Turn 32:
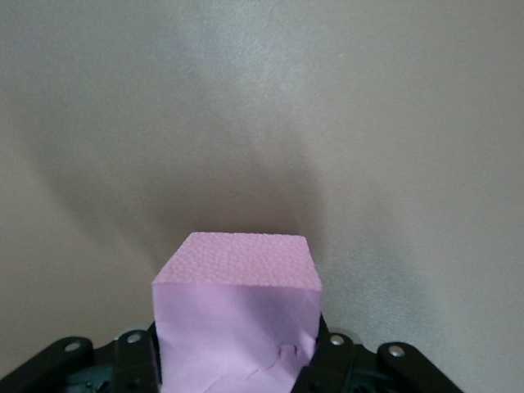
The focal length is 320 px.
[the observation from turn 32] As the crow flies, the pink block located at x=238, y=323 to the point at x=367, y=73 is 129 mm.
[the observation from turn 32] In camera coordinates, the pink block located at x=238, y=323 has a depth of 112 mm.
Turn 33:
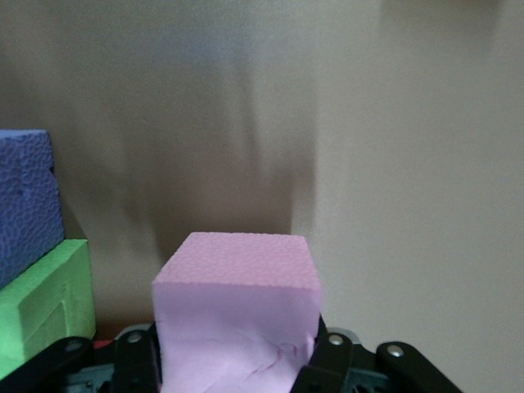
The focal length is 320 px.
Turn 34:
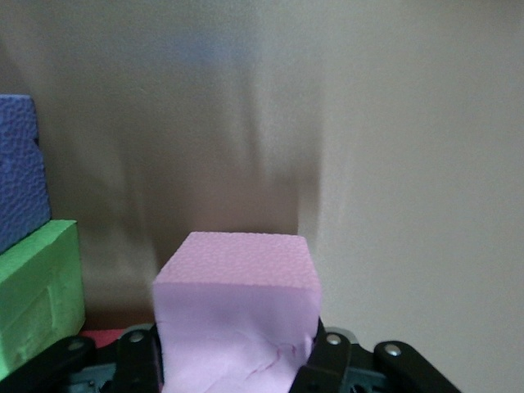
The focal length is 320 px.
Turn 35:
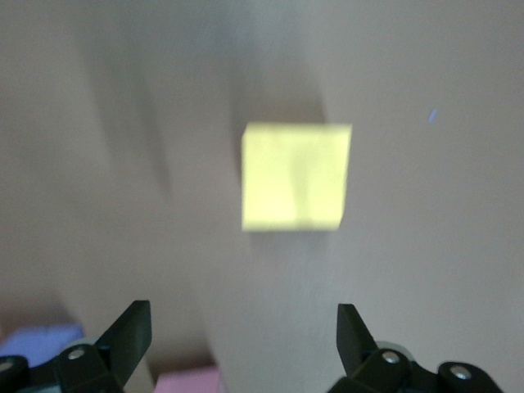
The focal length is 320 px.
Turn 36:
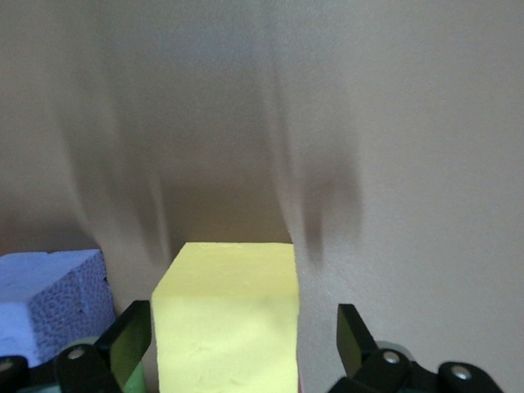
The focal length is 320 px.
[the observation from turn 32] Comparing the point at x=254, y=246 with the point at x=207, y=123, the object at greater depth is the point at x=207, y=123.
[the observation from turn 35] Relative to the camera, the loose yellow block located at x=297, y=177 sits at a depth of 191 mm.
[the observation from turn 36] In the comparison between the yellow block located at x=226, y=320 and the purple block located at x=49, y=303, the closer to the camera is the yellow block.
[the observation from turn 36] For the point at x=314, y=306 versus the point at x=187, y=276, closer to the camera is the point at x=187, y=276.
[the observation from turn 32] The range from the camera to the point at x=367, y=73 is 156 mm.
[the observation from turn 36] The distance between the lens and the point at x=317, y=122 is 166 mm.
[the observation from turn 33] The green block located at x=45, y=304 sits 136 mm from the camera.
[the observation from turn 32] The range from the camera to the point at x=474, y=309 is 176 mm.
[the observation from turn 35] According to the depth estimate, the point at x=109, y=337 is 116 mm from the camera.
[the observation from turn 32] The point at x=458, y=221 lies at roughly 167 mm from the camera.
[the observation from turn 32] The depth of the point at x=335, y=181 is 166 mm.
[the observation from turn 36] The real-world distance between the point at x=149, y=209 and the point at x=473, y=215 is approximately 181 mm.
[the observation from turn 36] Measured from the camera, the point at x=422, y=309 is 189 mm away.
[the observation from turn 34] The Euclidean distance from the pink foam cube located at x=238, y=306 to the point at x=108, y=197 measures 88 mm.
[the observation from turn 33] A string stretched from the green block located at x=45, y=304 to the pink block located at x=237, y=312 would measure 89 mm.
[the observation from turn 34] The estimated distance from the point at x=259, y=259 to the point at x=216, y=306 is 27 mm.
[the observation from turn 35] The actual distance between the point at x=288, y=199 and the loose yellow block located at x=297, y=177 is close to 15 mm.
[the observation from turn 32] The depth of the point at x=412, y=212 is 167 mm.
